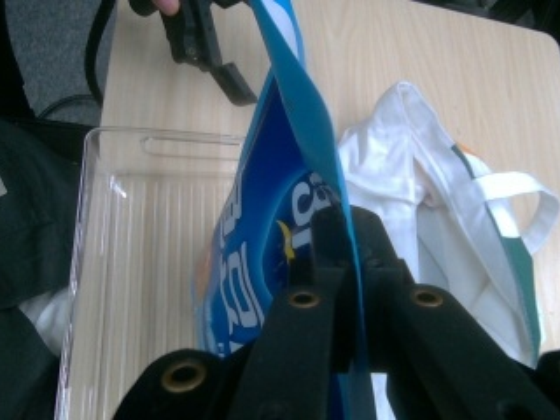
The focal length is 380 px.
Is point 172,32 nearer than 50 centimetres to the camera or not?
yes
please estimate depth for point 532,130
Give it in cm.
47
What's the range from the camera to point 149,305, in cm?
32
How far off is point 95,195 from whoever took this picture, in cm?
33
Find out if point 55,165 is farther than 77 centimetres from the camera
no
